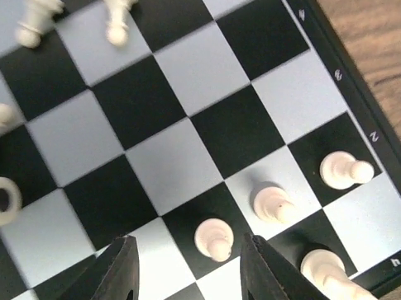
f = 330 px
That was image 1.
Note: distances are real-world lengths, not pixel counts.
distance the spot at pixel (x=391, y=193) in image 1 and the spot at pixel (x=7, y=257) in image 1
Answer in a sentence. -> That's roughly 170 millimetres.
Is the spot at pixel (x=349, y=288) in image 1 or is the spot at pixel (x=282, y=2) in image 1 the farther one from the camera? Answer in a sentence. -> The farther one is the spot at pixel (x=282, y=2) in image 1.
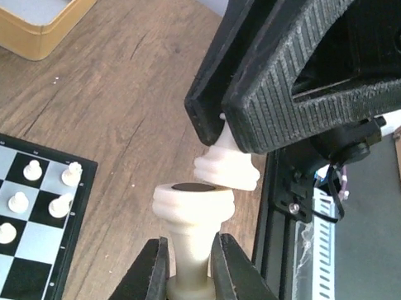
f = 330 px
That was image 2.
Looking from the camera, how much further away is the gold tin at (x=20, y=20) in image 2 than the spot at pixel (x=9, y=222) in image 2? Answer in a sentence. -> It's 54 millimetres deeper.
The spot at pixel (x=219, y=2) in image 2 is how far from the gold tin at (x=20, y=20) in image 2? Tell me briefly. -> Somewhere around 436 millimetres.
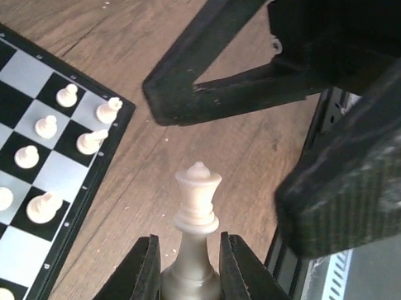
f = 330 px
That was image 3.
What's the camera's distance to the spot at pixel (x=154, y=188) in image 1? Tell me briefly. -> About 140 millimetres from the camera.
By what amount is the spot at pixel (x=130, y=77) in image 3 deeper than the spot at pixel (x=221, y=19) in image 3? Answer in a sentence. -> My estimate is 243 millimetres.
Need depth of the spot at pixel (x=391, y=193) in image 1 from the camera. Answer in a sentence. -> I'd say 146 millimetres.
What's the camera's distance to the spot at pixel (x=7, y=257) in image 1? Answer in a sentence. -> It's about 137 millimetres away.
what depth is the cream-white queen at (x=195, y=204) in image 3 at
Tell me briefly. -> Estimated at 86 millimetres.
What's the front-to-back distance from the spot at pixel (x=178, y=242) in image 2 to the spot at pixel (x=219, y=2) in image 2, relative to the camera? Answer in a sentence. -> The spot at pixel (x=219, y=2) in image 2 is farther by 576 millimetres.
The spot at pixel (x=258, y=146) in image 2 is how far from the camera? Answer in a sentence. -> The depth is 72 millimetres.
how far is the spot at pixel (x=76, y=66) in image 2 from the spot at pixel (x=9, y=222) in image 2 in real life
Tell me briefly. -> About 216 millimetres, straight-line.
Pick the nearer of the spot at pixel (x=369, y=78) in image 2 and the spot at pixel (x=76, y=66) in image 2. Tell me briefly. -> The spot at pixel (x=369, y=78) in image 2.
